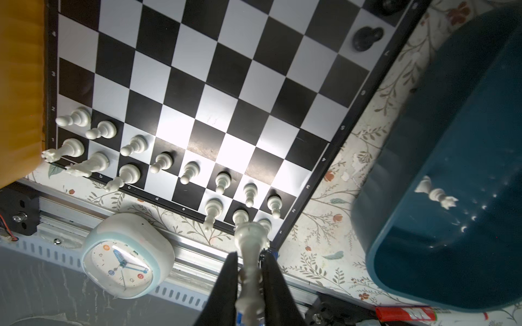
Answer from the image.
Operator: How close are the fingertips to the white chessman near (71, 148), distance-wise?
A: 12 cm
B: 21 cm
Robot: B
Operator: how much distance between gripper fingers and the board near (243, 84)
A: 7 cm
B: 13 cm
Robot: B
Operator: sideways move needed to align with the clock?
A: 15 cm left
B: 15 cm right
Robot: A
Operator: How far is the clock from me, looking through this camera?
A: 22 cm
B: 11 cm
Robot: A
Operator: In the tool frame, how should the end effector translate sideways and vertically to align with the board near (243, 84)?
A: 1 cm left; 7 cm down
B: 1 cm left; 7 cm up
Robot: B
